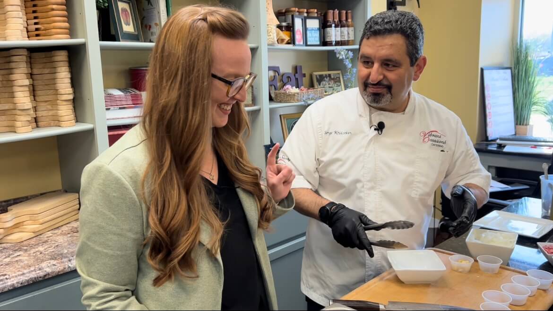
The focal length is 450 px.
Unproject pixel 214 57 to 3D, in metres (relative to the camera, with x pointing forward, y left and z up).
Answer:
(0.96, 0.13, 0.21)

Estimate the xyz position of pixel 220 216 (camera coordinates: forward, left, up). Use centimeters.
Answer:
(108, 14, -15)

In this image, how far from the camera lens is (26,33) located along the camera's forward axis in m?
1.76

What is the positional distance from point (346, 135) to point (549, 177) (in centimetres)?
89

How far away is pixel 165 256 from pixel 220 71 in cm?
41

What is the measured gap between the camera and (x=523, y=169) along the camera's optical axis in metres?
3.28

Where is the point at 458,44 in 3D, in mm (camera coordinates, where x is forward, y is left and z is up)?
(3697, -1502, 916)

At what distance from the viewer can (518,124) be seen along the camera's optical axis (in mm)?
3889

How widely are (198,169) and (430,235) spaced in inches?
123

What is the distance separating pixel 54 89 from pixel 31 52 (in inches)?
8.0

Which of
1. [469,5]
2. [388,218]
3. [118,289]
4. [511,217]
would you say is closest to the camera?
[118,289]

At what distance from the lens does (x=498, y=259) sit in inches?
51.6

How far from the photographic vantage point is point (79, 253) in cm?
91

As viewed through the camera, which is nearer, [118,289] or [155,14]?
[118,289]

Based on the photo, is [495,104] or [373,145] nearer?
[373,145]

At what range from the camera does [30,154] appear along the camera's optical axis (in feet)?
6.73

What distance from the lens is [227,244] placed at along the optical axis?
1084mm

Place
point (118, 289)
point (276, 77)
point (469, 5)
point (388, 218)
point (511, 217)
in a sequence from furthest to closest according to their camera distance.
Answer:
point (469, 5) > point (276, 77) > point (511, 217) > point (388, 218) > point (118, 289)

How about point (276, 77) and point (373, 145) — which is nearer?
point (373, 145)

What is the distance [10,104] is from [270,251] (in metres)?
1.43

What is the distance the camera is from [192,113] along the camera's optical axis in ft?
3.07

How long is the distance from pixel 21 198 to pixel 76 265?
131 cm

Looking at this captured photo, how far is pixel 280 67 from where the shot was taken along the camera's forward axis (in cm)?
295
